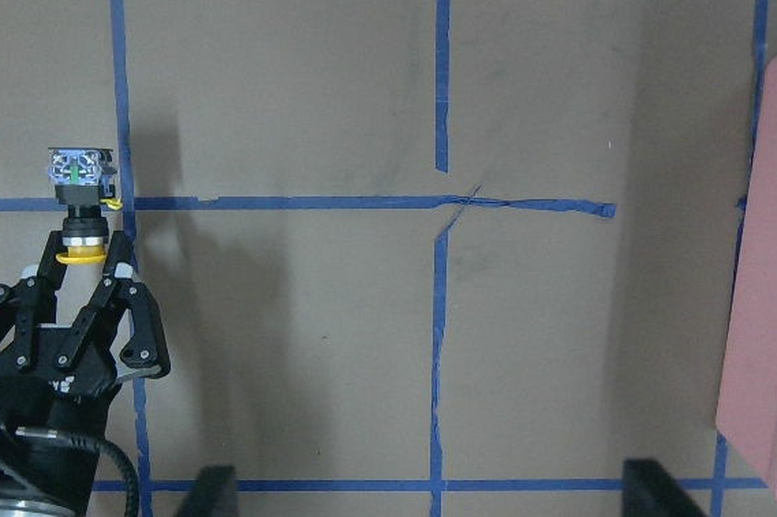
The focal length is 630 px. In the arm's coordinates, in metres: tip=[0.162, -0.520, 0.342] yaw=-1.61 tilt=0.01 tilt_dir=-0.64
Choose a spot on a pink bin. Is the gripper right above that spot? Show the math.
Pink bin: pixel (765, 400)
Where the gripper would land: (395, 281)
Gap right in the picture: about 0.255 m
Gap up in the picture: about -0.081 m
Picture right, in the arm's axes = (cos(yaw), sin(yaw)) = (cos(-1.61), sin(-1.61)) = (-0.039, -0.999)
Picture up, in the arm's axes = (-sin(yaw), cos(yaw)) = (0.999, -0.039)
Move = gap right * picture right + gap up * picture up = 0.255 * (-0.039, -0.999) + (-0.081) * (0.999, -0.039) = (-0.091, -0.252) m
New position = tip + move = (0.162, -0.520) + (-0.091, -0.252) = (0.071, -0.772) m
Length of the move = sqrt((-0.091)^2 + (-0.252)^2) = 0.268 m
Lined up (within 0.02 m)? 0.268 >= 0.02, so no
